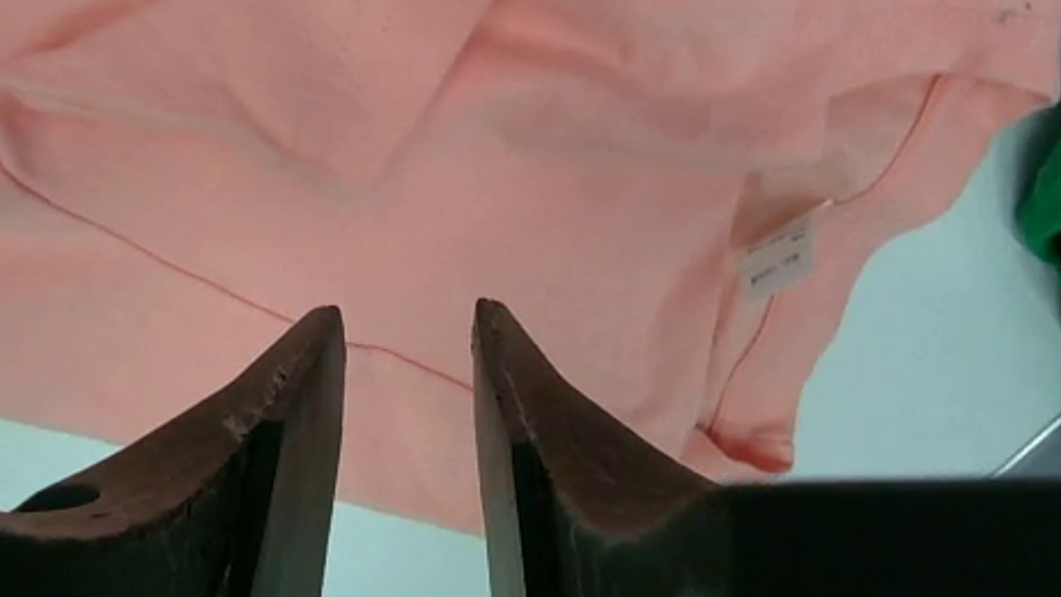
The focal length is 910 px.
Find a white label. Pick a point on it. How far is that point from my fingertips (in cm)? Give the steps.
Where the fingertips would meet: at (409, 321), depth ~ 14.9 cm
White label: at (775, 265), depth ~ 26.0 cm
Forward = object depth - fingertip depth = 26.0 - 14.9 = 11.1 cm
Right of the fingertips ~ 10.1 cm
Down from the fingertips ~ -0.2 cm
Straight-line distance = sqrt(forward**2 + right**2 + down**2) = sqrt(11.1**2 + 10.1**2 + (-0.2)**2) = 15.0 cm
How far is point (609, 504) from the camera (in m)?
0.07
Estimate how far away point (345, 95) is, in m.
0.22
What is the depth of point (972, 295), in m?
0.31
